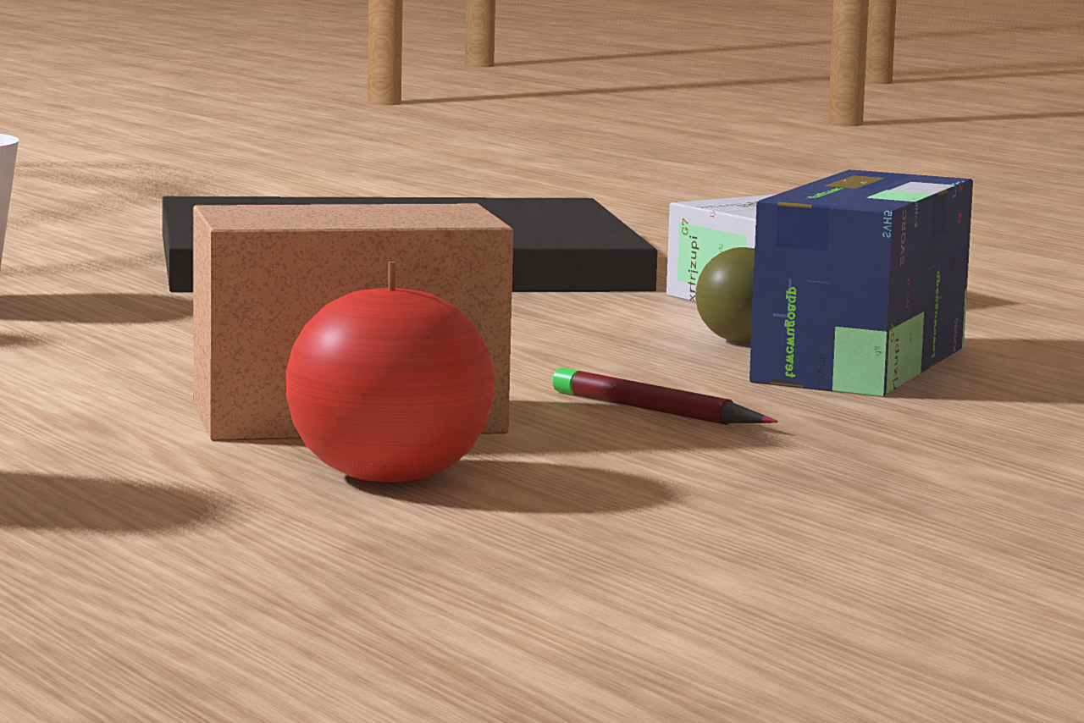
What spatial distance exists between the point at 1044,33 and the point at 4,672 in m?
2.648

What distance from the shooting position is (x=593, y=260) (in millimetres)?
1381

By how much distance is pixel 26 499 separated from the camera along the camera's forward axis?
941 millimetres

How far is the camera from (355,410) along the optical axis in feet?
3.099

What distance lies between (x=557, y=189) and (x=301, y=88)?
0.655 m

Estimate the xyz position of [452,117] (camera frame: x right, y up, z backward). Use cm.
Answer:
(-7.1, 19.4, -217.6)

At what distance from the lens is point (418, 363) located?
94.5cm

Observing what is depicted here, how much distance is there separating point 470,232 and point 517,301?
0.311 m

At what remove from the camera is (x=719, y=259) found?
1247 millimetres

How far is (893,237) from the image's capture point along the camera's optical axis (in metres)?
1.135

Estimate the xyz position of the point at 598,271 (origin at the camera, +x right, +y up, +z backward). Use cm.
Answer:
(2.8, 4.5, -138.3)

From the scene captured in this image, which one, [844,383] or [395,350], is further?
[844,383]

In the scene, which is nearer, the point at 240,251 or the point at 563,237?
the point at 240,251

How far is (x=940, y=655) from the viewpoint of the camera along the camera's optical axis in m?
0.790

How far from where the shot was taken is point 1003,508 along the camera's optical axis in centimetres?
96.4

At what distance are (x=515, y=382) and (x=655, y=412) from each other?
0.079 metres

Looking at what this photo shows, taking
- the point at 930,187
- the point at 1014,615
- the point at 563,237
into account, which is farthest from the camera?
the point at 563,237
